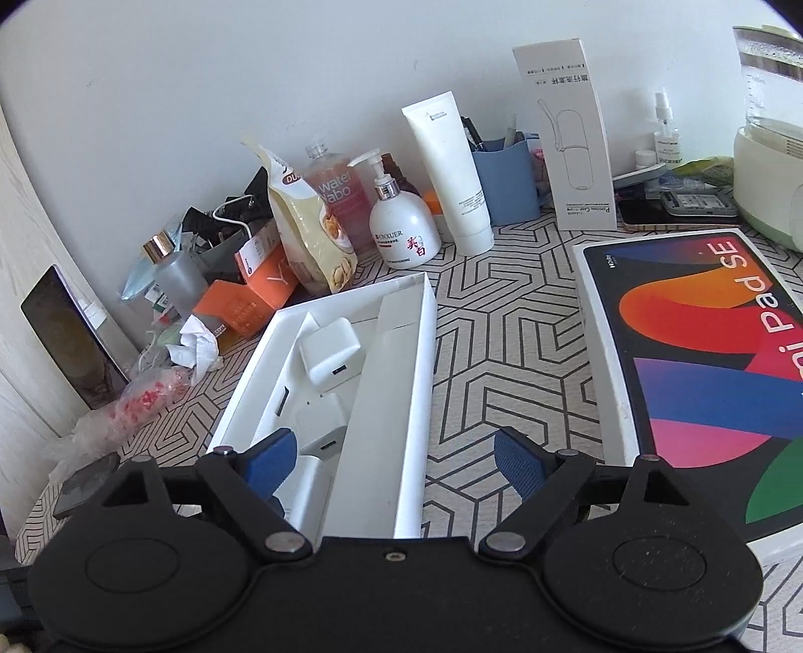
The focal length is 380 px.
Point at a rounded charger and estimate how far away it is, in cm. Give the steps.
Position in the image: (329, 359)
Endpoints: (305, 369), (358, 341)
Size in the image = sqrt((358 - 305)**2 + (369 - 341)**2) = 60 px
Physical size ~ 5.2 cm
Distance from the camera = focal length * physical size / size in the image = 380 * 5.2 / 60 = 32.9 cm
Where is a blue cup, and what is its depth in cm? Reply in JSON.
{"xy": [504, 183], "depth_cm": 40.3}
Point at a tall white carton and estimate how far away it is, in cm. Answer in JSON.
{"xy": [569, 135], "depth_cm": 30.5}
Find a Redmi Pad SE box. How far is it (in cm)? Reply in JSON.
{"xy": [702, 361], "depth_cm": 16.1}
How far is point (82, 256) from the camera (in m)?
0.783
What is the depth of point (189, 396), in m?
0.431
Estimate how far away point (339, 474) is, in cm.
22.0
